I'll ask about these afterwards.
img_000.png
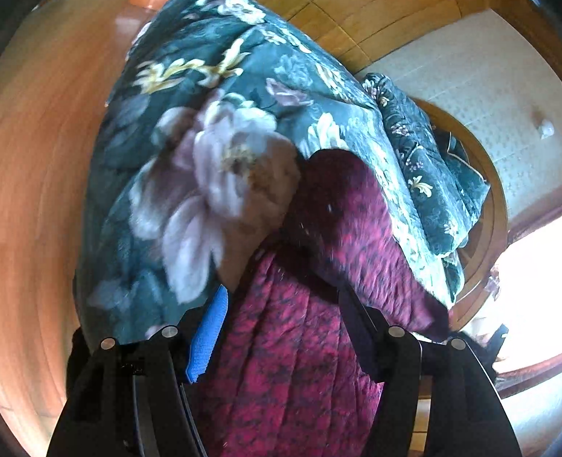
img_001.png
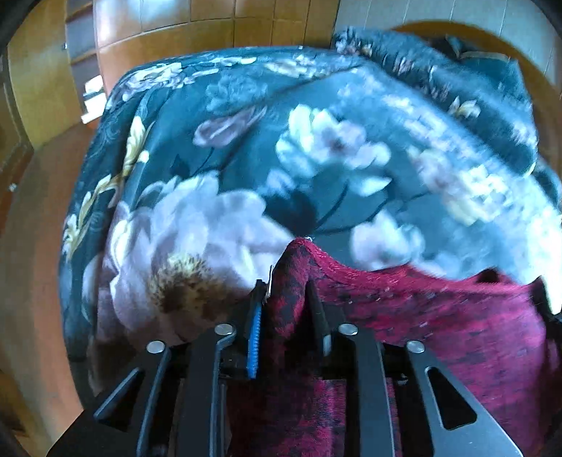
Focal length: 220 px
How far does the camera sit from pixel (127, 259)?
approximately 16 centimeters

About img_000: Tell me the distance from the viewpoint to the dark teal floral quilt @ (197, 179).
approximately 20 centimeters

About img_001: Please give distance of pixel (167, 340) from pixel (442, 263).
approximately 27 centimeters

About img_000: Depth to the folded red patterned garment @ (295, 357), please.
approximately 18 centimeters

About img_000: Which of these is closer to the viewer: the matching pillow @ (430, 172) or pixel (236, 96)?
pixel (236, 96)

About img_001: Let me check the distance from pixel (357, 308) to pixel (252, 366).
approximately 10 centimeters

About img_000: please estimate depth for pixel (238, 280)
approximately 19 centimeters

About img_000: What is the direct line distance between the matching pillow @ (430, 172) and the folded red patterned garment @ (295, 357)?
approximately 110 centimeters

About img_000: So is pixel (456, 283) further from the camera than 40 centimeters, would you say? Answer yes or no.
yes

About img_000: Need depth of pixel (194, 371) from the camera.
approximately 6 centimeters

